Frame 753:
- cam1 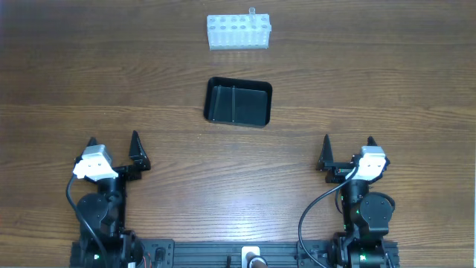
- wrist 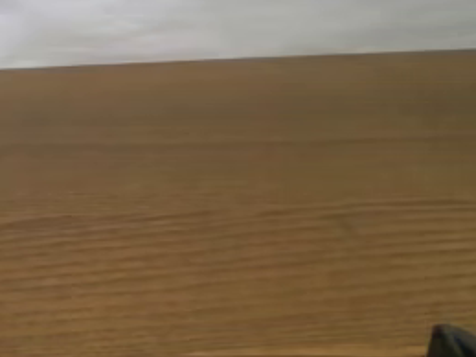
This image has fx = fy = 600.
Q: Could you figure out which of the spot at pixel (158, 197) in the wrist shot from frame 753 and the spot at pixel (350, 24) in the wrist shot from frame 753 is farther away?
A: the spot at pixel (350, 24) in the wrist shot from frame 753
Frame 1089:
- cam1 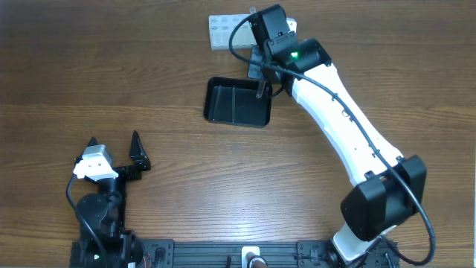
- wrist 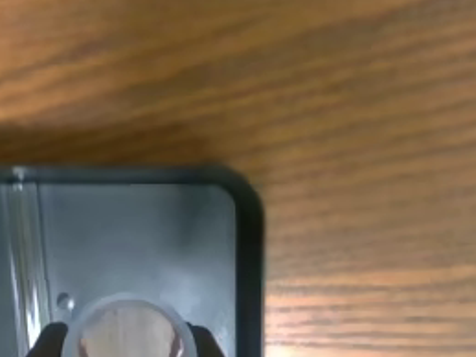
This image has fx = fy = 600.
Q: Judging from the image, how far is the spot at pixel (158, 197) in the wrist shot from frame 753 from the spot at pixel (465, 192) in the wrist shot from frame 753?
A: roughly 21.1 cm
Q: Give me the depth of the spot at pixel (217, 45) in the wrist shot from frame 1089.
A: roughly 28.4 cm
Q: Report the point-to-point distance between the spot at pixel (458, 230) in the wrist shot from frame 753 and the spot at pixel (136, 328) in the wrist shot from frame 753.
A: roughly 21.7 cm
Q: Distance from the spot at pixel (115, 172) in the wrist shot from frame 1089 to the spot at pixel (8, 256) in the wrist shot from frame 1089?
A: roughly 6.9 cm
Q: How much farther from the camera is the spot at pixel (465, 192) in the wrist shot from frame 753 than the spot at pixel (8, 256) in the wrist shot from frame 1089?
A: 17.0 cm
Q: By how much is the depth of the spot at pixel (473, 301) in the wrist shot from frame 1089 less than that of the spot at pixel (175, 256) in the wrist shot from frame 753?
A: 8.5 cm
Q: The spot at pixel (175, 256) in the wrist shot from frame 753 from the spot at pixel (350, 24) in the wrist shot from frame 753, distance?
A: roughly 36.5 cm
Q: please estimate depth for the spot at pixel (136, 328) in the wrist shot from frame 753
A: roughly 32.0 cm
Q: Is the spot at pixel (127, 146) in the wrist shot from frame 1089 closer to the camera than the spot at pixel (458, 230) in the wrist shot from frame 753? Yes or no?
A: yes
